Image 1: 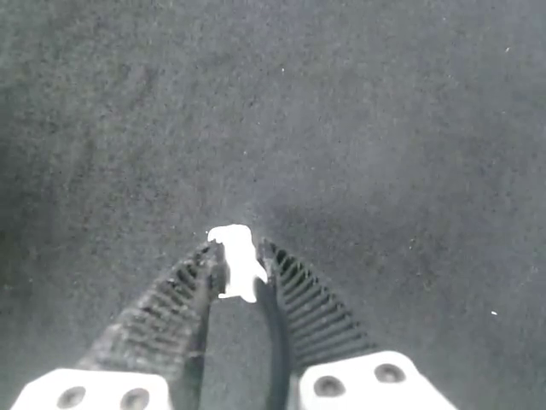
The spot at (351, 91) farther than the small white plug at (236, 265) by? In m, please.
roughly 0.055 m
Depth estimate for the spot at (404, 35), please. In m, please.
roughly 0.184 m
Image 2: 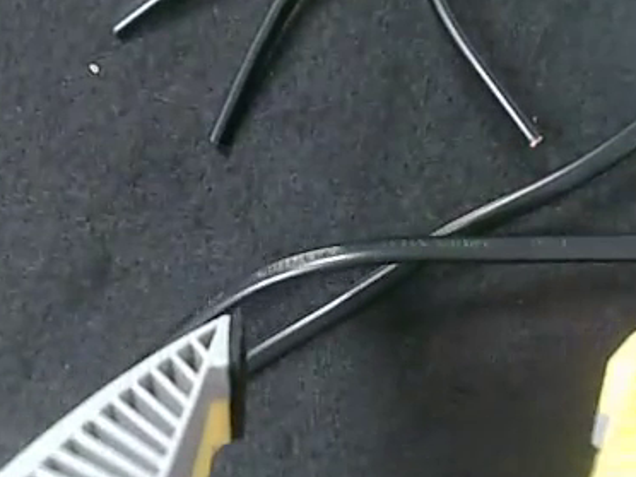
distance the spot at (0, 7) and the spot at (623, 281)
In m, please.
roughly 0.149 m
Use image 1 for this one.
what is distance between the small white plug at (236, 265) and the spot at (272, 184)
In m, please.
roughly 0.058 m
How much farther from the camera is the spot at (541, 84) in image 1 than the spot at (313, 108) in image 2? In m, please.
0.026 m
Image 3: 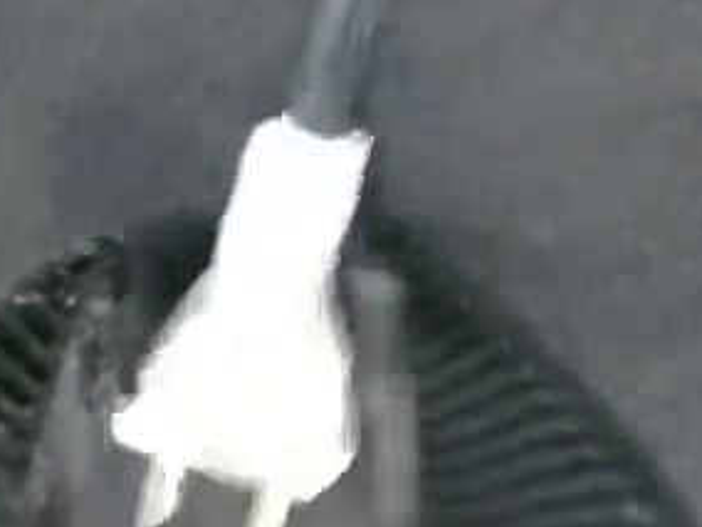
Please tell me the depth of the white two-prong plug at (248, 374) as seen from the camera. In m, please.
roughly 0.117 m
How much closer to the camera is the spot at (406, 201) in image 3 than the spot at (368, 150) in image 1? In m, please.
0.060 m
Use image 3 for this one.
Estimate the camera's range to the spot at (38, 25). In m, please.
roughly 0.106 m
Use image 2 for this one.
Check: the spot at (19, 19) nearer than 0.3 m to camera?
yep
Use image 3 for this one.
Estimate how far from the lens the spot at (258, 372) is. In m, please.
roughly 0.117 m
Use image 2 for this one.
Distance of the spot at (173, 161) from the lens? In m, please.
roughly 0.167 m
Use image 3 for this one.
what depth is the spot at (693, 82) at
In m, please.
roughly 0.113 m
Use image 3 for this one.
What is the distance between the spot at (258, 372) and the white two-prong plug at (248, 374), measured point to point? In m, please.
roughly 0.001 m
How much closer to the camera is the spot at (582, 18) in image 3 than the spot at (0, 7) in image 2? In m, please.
0.072 m
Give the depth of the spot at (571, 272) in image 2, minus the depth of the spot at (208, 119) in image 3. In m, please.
0.038 m
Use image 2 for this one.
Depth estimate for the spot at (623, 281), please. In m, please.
roughly 0.149 m
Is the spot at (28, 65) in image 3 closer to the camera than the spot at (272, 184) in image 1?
yep
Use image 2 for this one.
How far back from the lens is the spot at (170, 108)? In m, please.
roughly 0.169 m
